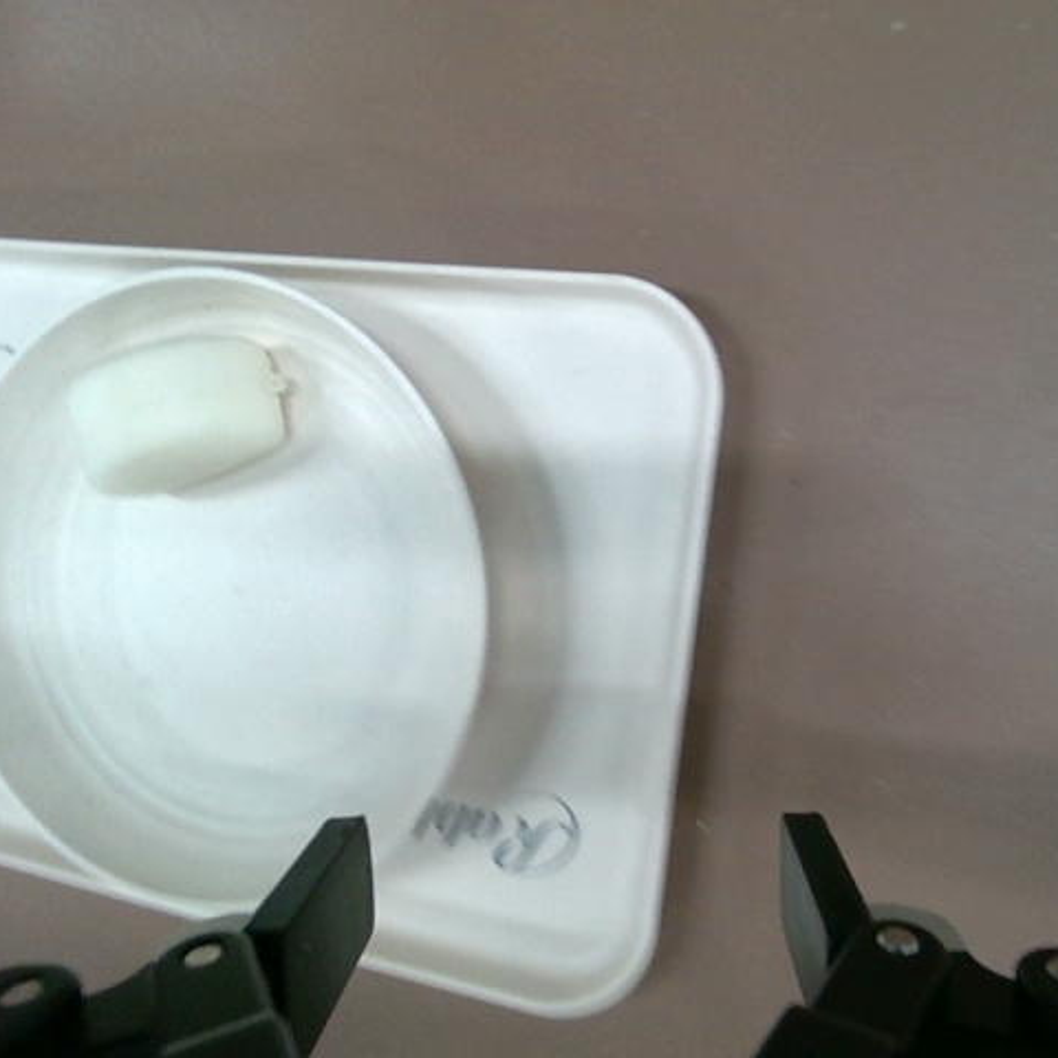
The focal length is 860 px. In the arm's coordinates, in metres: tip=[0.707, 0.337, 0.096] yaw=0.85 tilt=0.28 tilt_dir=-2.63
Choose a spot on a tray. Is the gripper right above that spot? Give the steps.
Tray: at (638, 664)
Spot straight below the gripper: (673, 727)
Gap right in the image ≈ -0.009 m
Gap up in the image ≈ 0.018 m
Image right, in the arm's axes = (cos(yaw), sin(yaw)) = (cos(0.85), sin(0.85)) = (0.660, 0.751)
Image up, in the arm's axes = (-sin(yaw), cos(yaw)) = (-0.751, 0.660)
Move = gap right × image right + gap up × image up = -0.009 × (0.660, 0.751) + 0.018 × (-0.751, 0.660) = (-0.019, 0.005) m
New position = tip + move = (0.707, 0.337) + (-0.019, 0.005) = (0.688, 0.342) m
Length of the move = √((-0.019)² + 0.005²) = 0.01965 m
Lined up (within 0.02 m)? 0.01965 < 0.02, so yes
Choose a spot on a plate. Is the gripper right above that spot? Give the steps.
Plate: at (210, 664)
Spot straight below the gripper: (673, 727)
Gap right in the image ≈ -0.159 m
Gap up in the image ≈ 0.013 m
Image right, in the arm's axes = (cos(yaw), sin(yaw)) = (cos(0.85), sin(0.85)) = (0.660, 0.751)
Image up, in the arm's axes = (-sin(yaw), cos(yaw)) = (-0.751, 0.660)
Move = gap right × image right + gap up × image up = -0.159 × (0.660, 0.751) + 0.013 × (-0.751, 0.660) = (-0.115, -0.111) m
New position = tip + move = (0.707, 0.337) + (-0.115, -0.111) = (0.592, 0.226) m
Length of the move = √((-0.115)² + (-0.111)²) = 0.160 m
Lined up (within 0.02 m)? 0.160 ≥ 0.02, so no
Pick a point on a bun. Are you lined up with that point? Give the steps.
Bun: at (175, 417)
Spot straight below the gripper: (673, 727)
Gap right in the image ≈ -0.138 m
Gap up in the image ≈ 0.092 m
Image right, in the arm's axes = (cos(yaw), sin(yaw)) = (cos(0.85), sin(0.85)) = (0.660, 0.751)
Image up, in the arm's axes = (-sin(yaw), cos(yaw)) = (-0.751, 0.660)
Move = gap right × image right + gap up × image up = -0.138 × (0.660, 0.751) + 0.092 × (-0.751, 0.660) = (-0.160, -0.043) m
New position = tip + move = (0.707, 0.337) + (-0.160, -0.043) = (0.547, 0.294) m
Length of the move = √((-0.160)² + (-0.043)²) = 0.166 m
Lined up (within 0.02 m)? 0.166 ≥ 0.02, so no
